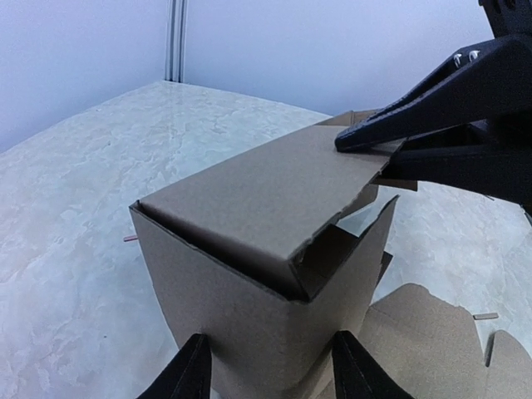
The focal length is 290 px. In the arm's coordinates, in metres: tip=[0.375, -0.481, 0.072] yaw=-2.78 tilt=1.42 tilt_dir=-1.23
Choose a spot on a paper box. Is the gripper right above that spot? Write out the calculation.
Paper box: at (249, 208)
Spot straight below the gripper: (270, 345)
Error right in the image ≈ -0.011 m
Error up in the image ≈ 0.011 m
Image right, in the arm's axes = (cos(yaw), sin(yaw)) = (cos(-2.78), sin(-2.78)) = (-0.935, -0.354)
Image up, in the arm's axes = (-sin(yaw), cos(yaw)) = (0.354, -0.935)
Move = error right · image right + error up · image up = -0.011 · (-0.935, -0.354) + 0.011 · (0.354, -0.935) = (0.014, -0.006) m
Target = tip + move = (0.375, -0.481) + (0.014, -0.006) = (0.389, -0.487) m
Length of the move = √(0.014² + (-0.006)²) = 0.015 m
Lined up (within 0.02 m)? 0.015 < 0.02, so yes
